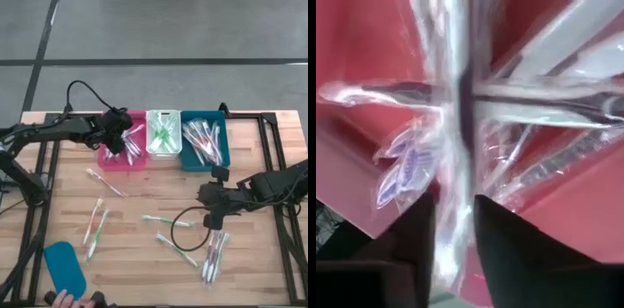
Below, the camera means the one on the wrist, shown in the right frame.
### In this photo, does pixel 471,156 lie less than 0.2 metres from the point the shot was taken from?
Yes.

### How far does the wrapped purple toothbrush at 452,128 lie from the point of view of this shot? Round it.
0.12 metres.

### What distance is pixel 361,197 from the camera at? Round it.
0.19 metres.

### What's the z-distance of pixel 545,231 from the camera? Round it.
0.22 metres.

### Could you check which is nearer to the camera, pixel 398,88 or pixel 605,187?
Pixel 398,88.

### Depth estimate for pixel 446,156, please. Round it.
0.13 metres.

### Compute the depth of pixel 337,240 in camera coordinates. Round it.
2.21 metres.

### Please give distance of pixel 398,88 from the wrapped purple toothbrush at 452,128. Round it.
0.03 metres.

